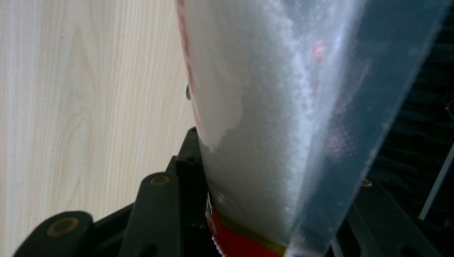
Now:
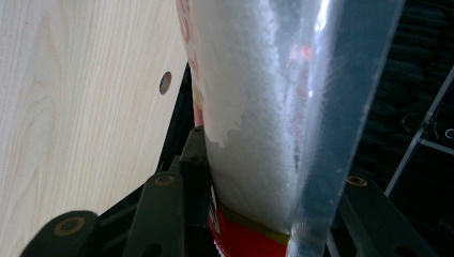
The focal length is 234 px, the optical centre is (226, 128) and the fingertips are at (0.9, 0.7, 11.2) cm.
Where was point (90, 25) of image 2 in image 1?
[118, 34]
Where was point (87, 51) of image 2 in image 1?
[117, 61]
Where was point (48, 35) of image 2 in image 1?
[81, 48]
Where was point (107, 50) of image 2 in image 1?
[135, 59]
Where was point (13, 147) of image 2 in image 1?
[57, 158]
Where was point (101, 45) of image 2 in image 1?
[129, 54]
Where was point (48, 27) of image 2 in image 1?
[81, 39]
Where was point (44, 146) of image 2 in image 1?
[84, 156]
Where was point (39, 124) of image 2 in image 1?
[78, 135]
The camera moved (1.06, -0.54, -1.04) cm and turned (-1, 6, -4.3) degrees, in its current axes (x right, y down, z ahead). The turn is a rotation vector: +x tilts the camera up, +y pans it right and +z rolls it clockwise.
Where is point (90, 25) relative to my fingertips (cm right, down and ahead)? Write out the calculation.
Match in image 1: (118, 34)
Lens distortion: small
With the camera's turn undone = (118, 34) rotated by (1, -6, 4.3) degrees = (94, 15)
Parallax in y = 15 - 25 = -10 px
Pixels from centre = 15 - 128 = -113 px
Depth = (focal length × move down - pixels from centre × move ahead) / parallax = (234 × (-0.54) - (-113) × (-1.04)) / (-10) = (-126.36 - 117.52) / (-10) = -243.88 / (-10) = 24.4 cm
Right of the camera ≈ -14.4 cm
Down from the camera ≈ -10.9 cm
From the fingertips = (right, down, depth) - fingertips = (-14.4, -10.9, 24.4) - (0.9, 0.7, 11.2) = (-15.3, -11.6, 13.2) cm
Would the fingertips close on that exact spot? no
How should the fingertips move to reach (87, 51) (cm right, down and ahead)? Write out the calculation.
Match in image 1: (117, 61)
Lens distortion: small
With the camera's turn undone = (117, 61) rotated by (1, -6, 4.3) degrees = (91, 43)
Parallax in y = 43 - 51 = -8 px, too small to triangulate
Depth by eye ≈ 26.0 cm
Right of the camera ≈ -15.7 cm
Down from the camera ≈ -8.6 cm
From the fingertips = (right, down, depth) - fingertips = (-15.7, -8.6, 26.0) - (0.9, 0.7, 11.2) = (-16.6, -9.3, 14.8) cm
Would the fingertips close on that exact spot? no
